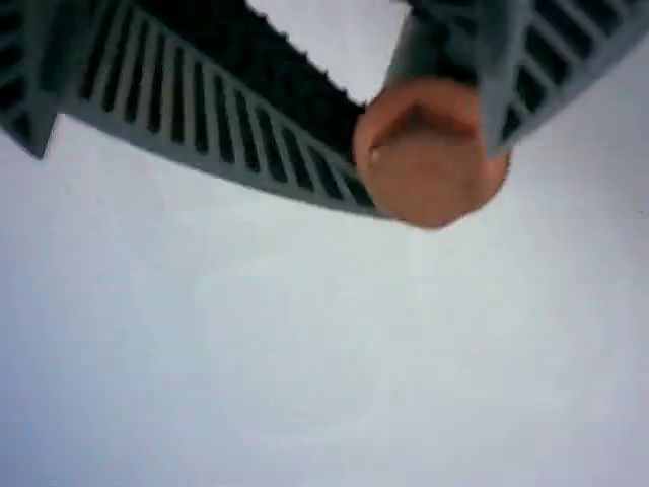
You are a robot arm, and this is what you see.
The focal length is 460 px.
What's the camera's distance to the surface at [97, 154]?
21.3 cm
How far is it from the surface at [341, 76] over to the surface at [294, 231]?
9.5 cm
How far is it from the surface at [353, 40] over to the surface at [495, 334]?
18.7 cm
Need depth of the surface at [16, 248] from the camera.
19.6 cm
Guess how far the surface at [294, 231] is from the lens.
23.5 cm
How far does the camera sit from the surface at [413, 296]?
24.8 cm
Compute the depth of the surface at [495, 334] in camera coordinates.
25.9 cm
